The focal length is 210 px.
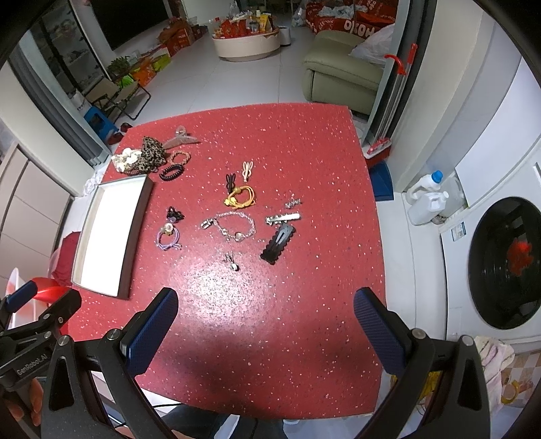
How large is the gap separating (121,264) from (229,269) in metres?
0.23

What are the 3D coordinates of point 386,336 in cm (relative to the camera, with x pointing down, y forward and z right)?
(4.5, 6.9, 5.2)

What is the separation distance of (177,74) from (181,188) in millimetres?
2479

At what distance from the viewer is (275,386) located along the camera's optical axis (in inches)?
11.04

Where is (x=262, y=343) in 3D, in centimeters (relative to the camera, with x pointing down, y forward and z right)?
(18.9, 31.3, -0.5)

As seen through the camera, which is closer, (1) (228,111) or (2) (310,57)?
(1) (228,111)

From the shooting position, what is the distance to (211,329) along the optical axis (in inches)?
12.89

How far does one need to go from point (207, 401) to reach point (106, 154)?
194.1 cm

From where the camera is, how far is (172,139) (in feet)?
1.57

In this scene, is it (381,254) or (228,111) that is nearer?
(381,254)

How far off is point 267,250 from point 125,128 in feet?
6.32

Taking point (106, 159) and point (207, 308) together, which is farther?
point (106, 159)

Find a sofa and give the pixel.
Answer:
(338, 70)

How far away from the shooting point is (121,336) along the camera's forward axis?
0.204ft

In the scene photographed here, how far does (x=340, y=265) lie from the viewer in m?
0.35

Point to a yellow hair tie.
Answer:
[241,198]

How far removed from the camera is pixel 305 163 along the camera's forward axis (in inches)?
17.29

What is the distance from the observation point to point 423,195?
2.558 feet

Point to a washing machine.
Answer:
(500, 263)

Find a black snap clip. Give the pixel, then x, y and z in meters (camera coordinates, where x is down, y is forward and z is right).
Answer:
(277,243), at (0.024, 0.370, 0.023)

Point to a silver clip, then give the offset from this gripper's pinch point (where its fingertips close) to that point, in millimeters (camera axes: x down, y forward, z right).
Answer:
(282, 217), offset (-60, 260, 32)

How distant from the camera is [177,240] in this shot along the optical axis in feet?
1.30
